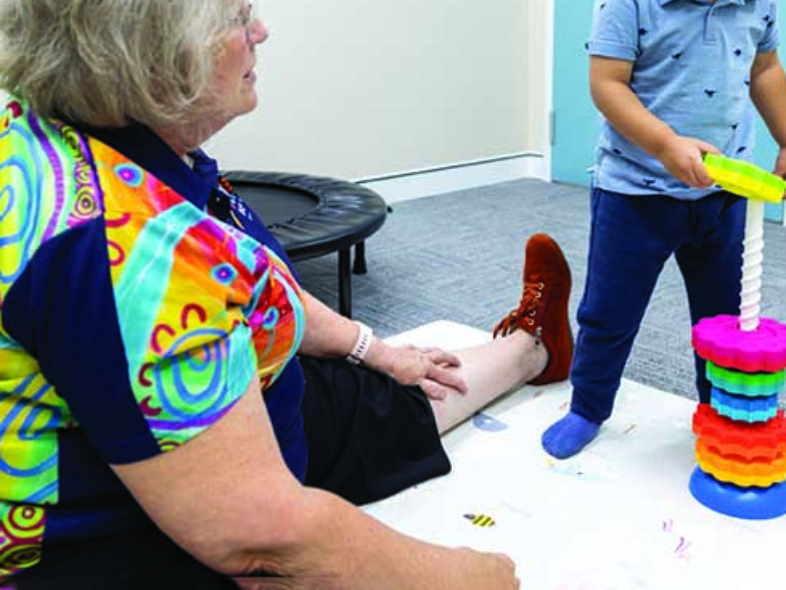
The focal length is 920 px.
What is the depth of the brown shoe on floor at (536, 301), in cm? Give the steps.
Endpoints: (536, 232), (540, 385)
Physical size ≈ 27.9 cm
Size in the image = √((540 − 536)² + (385 − 232)²) = 153 px
Depth = focal length × physical size ÷ size in the image = 920 × 27.9 ÷ 153 = 167.8 cm
